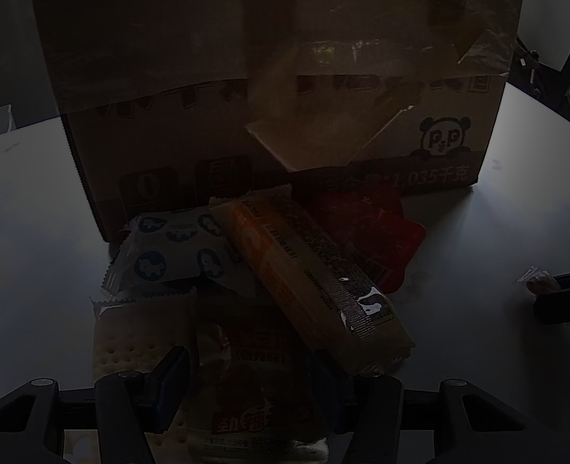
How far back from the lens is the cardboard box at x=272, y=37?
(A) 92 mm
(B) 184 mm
B
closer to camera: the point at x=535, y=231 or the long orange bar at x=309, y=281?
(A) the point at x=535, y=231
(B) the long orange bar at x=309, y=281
B
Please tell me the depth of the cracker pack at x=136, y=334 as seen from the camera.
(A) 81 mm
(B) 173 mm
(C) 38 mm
B
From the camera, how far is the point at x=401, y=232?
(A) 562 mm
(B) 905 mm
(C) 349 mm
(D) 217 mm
D
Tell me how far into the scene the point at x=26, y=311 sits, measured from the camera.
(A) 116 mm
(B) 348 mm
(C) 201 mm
C
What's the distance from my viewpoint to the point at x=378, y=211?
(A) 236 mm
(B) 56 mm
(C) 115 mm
A
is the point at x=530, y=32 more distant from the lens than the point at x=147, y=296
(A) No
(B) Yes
B
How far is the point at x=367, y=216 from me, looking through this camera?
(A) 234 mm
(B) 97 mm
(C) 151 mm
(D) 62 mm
A
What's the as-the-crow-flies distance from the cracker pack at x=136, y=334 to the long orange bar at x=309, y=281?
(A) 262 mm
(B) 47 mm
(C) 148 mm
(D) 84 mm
D
